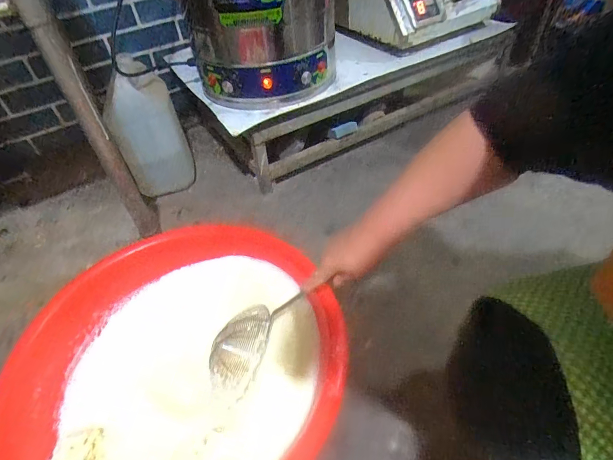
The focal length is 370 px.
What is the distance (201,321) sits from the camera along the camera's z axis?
729 mm

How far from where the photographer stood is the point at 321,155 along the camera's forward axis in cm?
111.7

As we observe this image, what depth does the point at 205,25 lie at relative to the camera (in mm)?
839

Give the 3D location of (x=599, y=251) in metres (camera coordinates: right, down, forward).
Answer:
(0.656, 0.049, 0.835)

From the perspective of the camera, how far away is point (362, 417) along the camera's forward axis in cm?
62.3

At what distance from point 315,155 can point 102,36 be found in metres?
0.69

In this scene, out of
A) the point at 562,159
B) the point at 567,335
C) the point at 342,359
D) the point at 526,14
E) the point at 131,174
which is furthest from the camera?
the point at 526,14

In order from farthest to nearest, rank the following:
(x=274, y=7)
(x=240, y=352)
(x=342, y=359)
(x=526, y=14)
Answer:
1. (x=526, y=14)
2. (x=274, y=7)
3. (x=240, y=352)
4. (x=342, y=359)

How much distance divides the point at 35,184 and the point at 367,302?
115.5cm

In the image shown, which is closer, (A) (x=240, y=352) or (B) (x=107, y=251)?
(A) (x=240, y=352)

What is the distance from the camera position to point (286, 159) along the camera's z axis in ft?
3.45

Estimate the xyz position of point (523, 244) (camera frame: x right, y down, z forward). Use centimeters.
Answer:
(50.6, 3.3, 87.2)

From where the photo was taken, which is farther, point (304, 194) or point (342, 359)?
point (304, 194)

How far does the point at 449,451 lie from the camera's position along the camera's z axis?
59.3 centimetres

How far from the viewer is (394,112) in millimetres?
1221

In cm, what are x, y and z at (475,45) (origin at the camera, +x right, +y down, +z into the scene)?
(53.5, -58.1, 118.0)

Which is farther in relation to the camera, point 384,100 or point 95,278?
point 384,100

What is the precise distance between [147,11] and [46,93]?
1.273 feet

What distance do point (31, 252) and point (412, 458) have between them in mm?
1060

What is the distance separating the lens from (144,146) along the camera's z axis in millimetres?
992

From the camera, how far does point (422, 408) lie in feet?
2.10

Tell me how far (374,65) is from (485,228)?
0.55m

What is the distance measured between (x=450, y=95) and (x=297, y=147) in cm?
63.2
